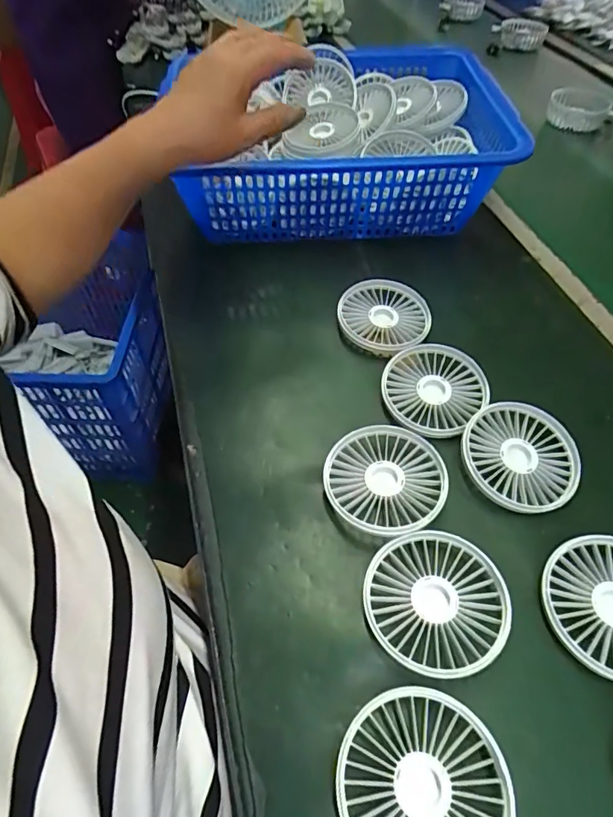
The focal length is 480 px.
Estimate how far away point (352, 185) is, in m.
0.494
